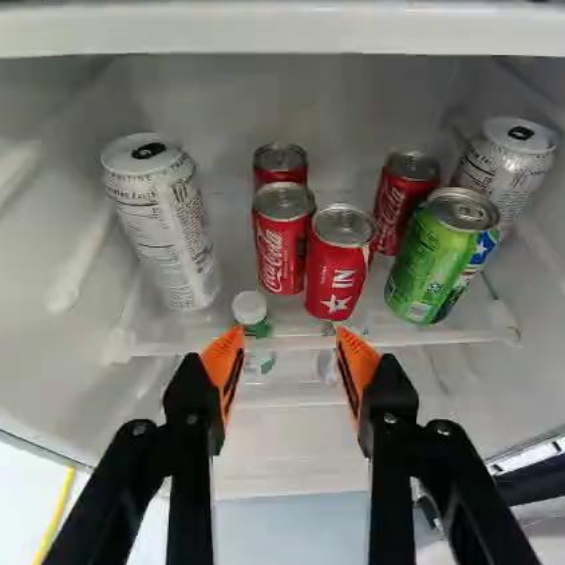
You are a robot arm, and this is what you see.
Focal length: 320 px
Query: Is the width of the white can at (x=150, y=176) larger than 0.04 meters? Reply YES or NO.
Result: YES
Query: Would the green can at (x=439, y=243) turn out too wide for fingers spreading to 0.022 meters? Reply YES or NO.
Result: YES
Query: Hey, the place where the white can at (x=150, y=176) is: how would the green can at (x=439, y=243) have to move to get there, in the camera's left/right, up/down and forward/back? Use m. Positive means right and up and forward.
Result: -0.205, 0.040, -0.029
